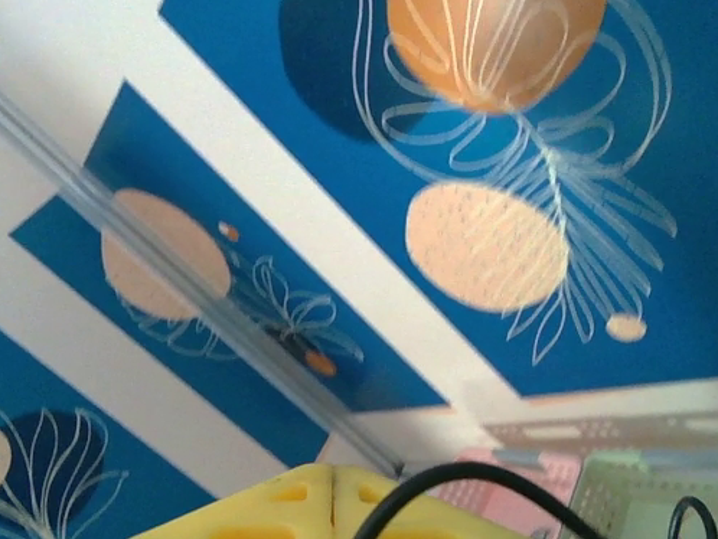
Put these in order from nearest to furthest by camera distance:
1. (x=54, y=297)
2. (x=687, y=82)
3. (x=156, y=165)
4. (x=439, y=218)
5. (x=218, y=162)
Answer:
(x=687, y=82) < (x=439, y=218) < (x=218, y=162) < (x=156, y=165) < (x=54, y=297)

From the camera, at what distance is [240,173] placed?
2.233 ft

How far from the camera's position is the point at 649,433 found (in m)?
0.661

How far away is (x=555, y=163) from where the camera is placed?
0.474 m

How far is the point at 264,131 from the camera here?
0.609 m

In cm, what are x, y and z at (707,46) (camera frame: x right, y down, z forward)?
(21.7, -13.9, 36.8)

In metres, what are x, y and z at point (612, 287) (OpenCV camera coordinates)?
(0.234, 0.017, 0.537)

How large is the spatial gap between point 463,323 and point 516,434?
22.7 centimetres

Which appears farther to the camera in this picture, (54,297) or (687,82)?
(54,297)

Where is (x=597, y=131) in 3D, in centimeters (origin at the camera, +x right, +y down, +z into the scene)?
(17.9, -10.3, 43.9)

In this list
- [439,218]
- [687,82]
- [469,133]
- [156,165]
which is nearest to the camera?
[687,82]

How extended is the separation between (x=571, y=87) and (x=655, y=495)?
0.462 meters

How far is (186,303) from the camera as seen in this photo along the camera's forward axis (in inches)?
36.54

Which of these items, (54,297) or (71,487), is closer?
(71,487)

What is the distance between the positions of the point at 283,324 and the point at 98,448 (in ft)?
1.073

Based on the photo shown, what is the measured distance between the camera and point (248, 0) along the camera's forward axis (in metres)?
0.503

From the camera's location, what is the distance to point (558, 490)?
0.714 meters

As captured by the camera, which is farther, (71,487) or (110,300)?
(110,300)

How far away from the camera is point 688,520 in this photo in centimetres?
59.9

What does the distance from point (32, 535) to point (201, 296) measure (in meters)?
0.413

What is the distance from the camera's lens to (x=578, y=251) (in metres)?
0.526

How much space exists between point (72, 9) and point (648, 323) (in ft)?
2.249

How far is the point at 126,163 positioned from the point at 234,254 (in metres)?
0.198
